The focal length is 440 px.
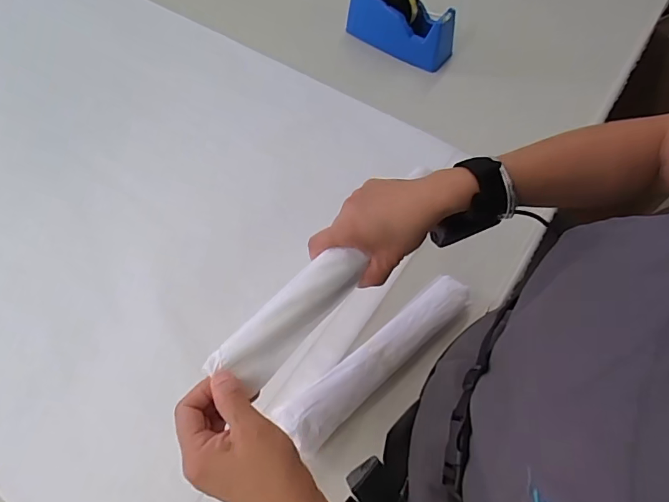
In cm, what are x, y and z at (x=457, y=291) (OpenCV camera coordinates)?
(15.5, 5.0, 56.3)

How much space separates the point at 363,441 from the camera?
53.9cm

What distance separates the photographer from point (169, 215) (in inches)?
25.79

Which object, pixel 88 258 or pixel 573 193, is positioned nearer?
pixel 573 193

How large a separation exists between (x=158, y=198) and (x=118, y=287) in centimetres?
14.5

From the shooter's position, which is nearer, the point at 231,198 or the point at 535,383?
the point at 535,383

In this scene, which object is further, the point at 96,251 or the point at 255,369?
the point at 96,251

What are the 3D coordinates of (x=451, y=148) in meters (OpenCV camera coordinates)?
(0.192, -0.170, 0.721)

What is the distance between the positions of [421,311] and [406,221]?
7.86 inches

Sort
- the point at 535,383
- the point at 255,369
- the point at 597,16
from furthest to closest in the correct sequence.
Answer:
the point at 597,16 → the point at 255,369 → the point at 535,383

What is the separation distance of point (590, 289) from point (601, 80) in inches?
52.85

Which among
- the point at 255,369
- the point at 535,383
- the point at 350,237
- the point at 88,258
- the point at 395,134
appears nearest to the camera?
the point at 535,383

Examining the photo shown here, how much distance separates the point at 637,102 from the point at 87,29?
4.632 feet

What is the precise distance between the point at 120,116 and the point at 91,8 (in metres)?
0.325

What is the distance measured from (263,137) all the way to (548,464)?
0.657 m

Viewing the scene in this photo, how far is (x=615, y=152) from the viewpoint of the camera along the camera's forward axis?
369 millimetres

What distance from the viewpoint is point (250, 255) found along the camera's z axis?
2.140ft

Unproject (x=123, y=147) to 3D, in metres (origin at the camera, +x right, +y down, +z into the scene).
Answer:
(-0.348, -0.171, 0.718)

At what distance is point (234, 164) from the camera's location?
2.348 feet

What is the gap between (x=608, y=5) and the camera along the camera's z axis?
3.963ft

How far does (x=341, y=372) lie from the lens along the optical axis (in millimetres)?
520

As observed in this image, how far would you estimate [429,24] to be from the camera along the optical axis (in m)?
0.796

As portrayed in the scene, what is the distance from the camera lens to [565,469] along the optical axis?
7.78 inches
